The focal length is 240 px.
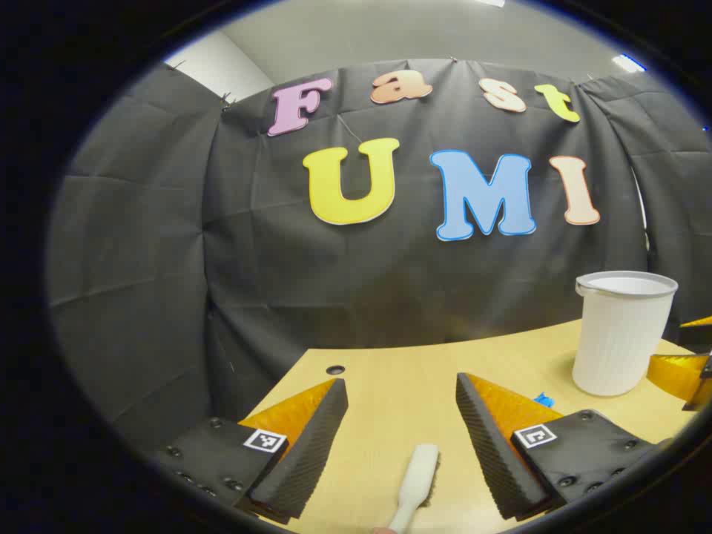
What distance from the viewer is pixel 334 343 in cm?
73.7

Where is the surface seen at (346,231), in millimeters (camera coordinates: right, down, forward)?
(-30, -122, 714)

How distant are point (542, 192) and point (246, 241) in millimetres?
1051

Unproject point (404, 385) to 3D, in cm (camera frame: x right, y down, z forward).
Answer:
(10.3, 31.7, 48.1)

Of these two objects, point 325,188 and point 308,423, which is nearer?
point 308,423

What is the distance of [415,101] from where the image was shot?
0.629 meters

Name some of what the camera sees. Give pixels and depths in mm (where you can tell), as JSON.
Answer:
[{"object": "light wooden counter", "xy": [397, 378], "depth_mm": 518}, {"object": "small broom", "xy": [415, 486]}, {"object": "white ribbed garbage bin", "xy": [620, 334]}]

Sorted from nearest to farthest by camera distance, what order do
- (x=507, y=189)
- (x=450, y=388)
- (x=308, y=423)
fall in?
(x=308, y=423), (x=450, y=388), (x=507, y=189)

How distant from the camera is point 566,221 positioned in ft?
1.839

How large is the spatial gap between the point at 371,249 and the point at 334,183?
0.273 meters

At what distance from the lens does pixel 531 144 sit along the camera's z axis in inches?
21.65

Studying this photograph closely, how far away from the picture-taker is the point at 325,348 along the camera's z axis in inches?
29.30

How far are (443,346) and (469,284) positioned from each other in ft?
0.796

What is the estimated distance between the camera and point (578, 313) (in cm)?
57.4

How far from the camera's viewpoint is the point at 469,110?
585 mm

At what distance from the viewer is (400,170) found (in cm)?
67.2

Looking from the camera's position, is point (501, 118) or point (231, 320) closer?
point (501, 118)

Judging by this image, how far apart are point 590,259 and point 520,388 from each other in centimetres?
65.0
